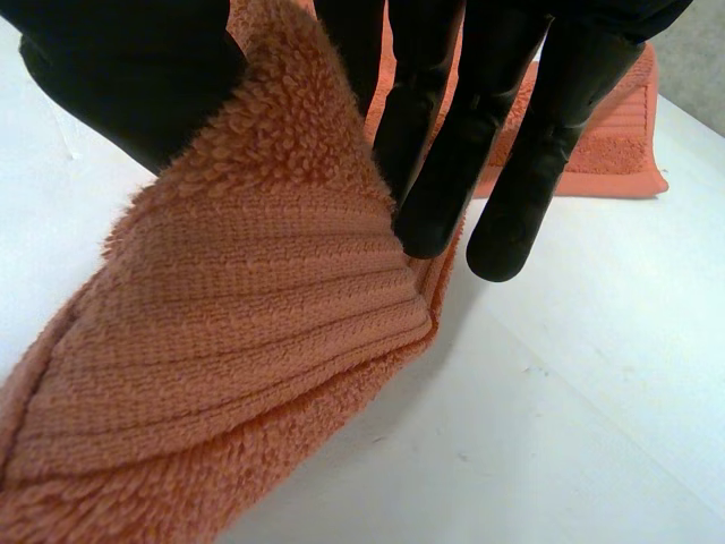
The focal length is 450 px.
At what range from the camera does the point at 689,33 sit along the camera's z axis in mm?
506

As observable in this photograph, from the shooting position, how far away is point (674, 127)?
0.477 meters

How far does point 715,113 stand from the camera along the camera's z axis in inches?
20.55

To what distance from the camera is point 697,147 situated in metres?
0.461

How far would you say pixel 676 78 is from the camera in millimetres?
529

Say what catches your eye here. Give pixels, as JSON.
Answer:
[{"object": "towel", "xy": [250, 339]}]
